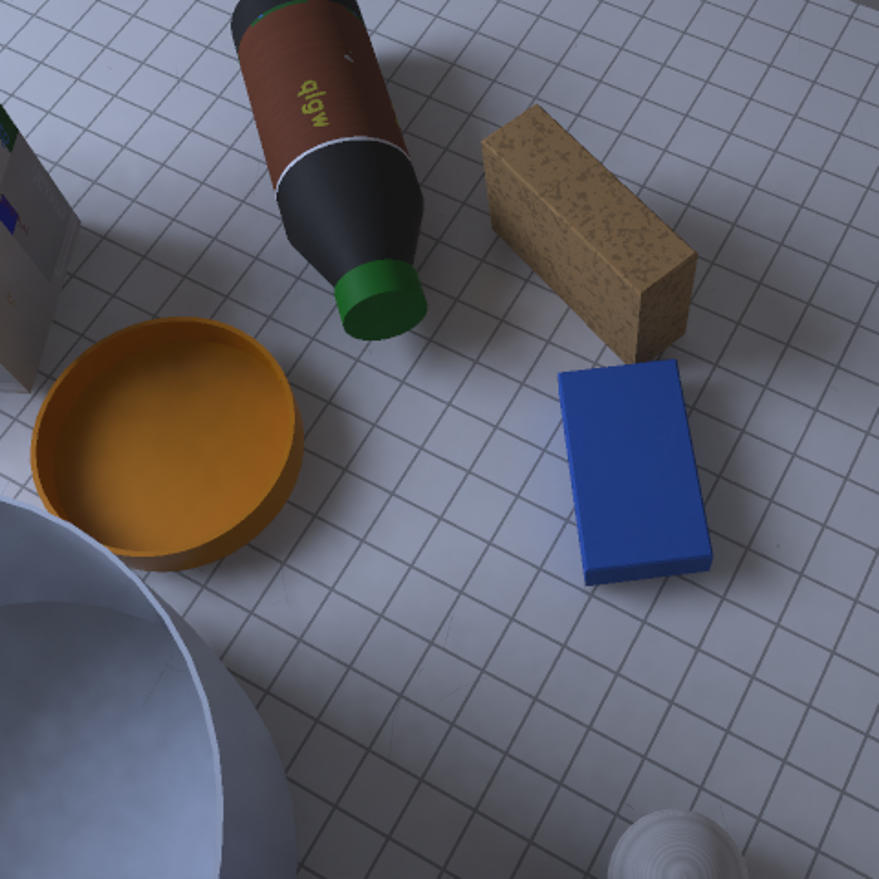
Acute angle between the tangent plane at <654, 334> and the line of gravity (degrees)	0 degrees
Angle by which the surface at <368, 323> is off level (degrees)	90 degrees
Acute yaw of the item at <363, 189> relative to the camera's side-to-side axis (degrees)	74 degrees
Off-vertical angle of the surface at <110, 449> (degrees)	90 degrees
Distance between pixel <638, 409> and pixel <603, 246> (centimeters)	5.6cm
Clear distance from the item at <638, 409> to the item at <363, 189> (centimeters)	5.1cm
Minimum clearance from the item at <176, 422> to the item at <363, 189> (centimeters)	2.6cm
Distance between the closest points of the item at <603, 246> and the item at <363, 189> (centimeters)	2.3cm
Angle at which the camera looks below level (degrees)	65 degrees
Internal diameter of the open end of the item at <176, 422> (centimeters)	8.6cm
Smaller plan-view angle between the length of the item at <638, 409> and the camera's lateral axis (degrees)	85 degrees
